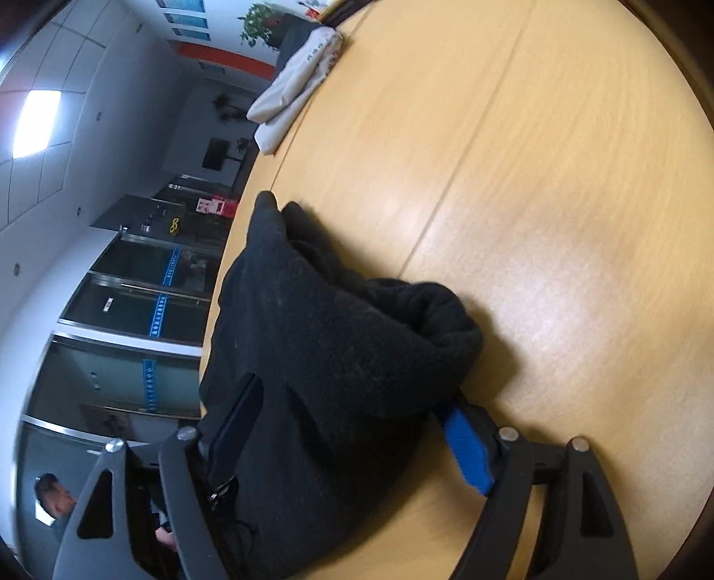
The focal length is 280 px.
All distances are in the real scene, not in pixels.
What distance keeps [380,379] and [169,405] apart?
11.337ft

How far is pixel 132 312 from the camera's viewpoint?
2542mm

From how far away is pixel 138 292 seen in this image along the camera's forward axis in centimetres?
283.3

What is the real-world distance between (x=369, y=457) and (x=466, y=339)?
0.078 meters

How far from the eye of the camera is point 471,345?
0.320 ft

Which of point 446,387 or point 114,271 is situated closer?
point 446,387

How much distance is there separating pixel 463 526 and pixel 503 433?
6.5 cm

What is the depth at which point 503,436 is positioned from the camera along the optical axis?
77 mm

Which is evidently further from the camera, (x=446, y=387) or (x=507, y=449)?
(x=446, y=387)

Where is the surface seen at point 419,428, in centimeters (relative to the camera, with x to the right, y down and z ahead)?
(3.7, 6.4, 12.9)

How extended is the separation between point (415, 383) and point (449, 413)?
0.026 meters

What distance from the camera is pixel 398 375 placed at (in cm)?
9.5

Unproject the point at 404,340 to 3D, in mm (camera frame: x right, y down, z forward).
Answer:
(20, 13, 97)

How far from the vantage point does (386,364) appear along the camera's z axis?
0.317 feet

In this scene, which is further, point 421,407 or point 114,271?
point 114,271

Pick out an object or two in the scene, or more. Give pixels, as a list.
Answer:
- round wooden table [535,178]

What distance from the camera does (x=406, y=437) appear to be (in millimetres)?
128

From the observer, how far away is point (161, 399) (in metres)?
2.498
